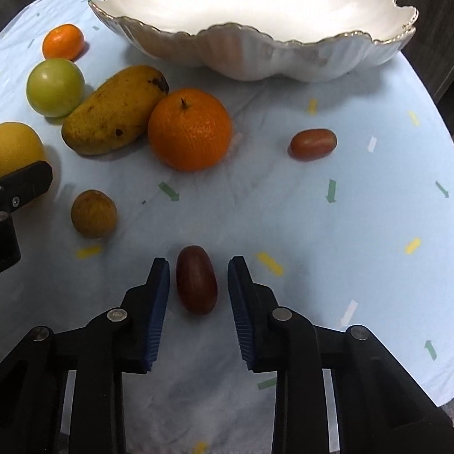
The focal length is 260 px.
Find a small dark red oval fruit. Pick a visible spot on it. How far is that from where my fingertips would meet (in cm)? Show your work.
Where the fingertips would meet: at (200, 268), depth ≈ 12.9 cm
Small dark red oval fruit: at (196, 279), depth ≈ 11.2 cm
Ahead = object depth − fingertip depth = 11.2 − 12.9 = -1.7 cm
Right of the fingertips ≈ -0.2 cm
Down from the fingertips ≈ 0.0 cm
Total distance = √(ahead² + right² + down²) = √((-1.7)² + (-0.2)² + 0.0²) = 1.7 cm
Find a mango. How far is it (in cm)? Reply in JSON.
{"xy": [115, 111], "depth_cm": 14.1}
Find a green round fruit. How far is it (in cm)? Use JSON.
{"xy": [55, 86], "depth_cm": 15.6}
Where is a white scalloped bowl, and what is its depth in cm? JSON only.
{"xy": [279, 59], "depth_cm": 12.1}
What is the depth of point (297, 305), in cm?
11.6
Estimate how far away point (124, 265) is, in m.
0.134
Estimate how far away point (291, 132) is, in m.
0.158
